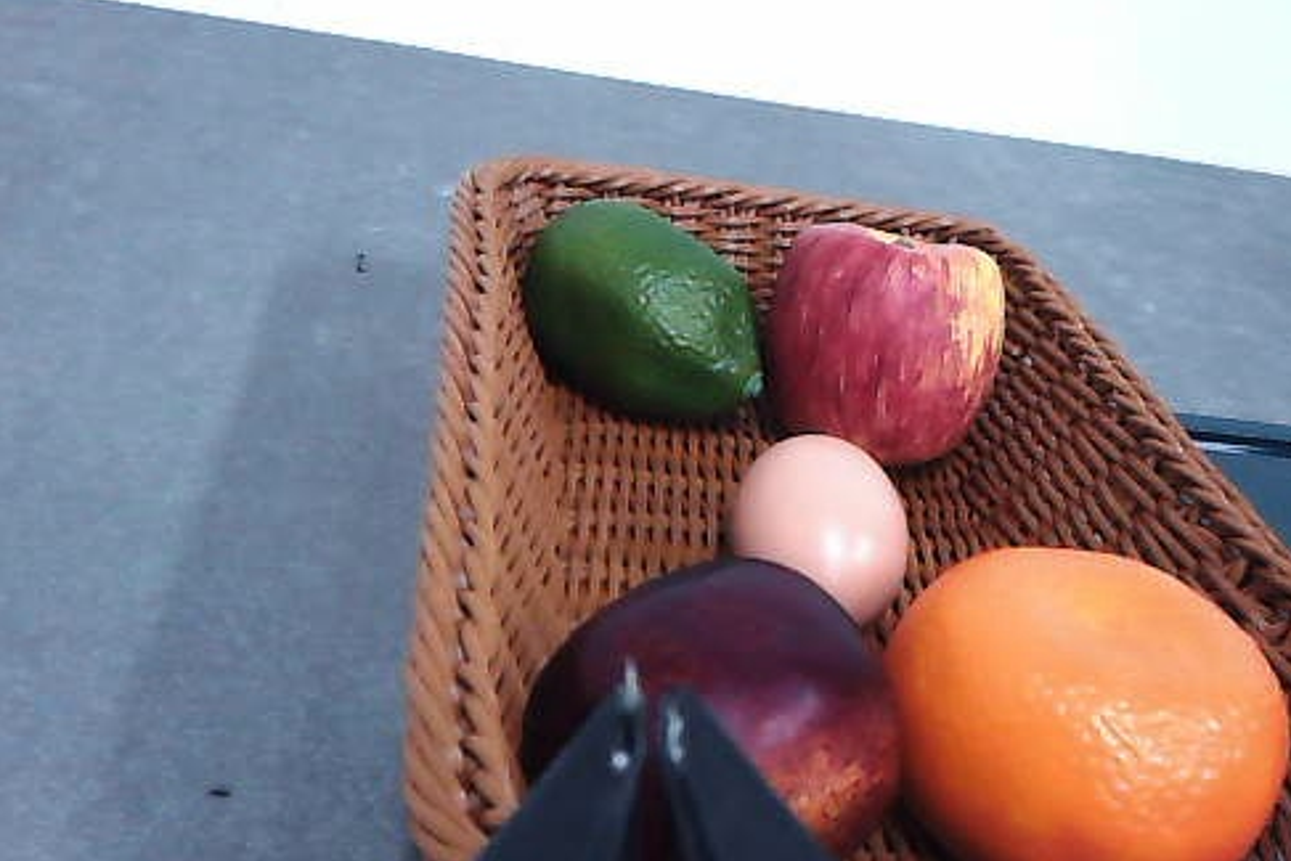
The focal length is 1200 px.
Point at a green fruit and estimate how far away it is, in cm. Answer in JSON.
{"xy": [637, 308], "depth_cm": 34.8}
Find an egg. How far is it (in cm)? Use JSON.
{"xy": [820, 512], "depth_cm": 28.7}
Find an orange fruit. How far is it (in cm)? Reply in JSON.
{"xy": [1090, 719], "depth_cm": 21.4}
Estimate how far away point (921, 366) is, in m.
0.338
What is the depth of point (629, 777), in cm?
10.5
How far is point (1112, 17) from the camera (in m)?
0.725
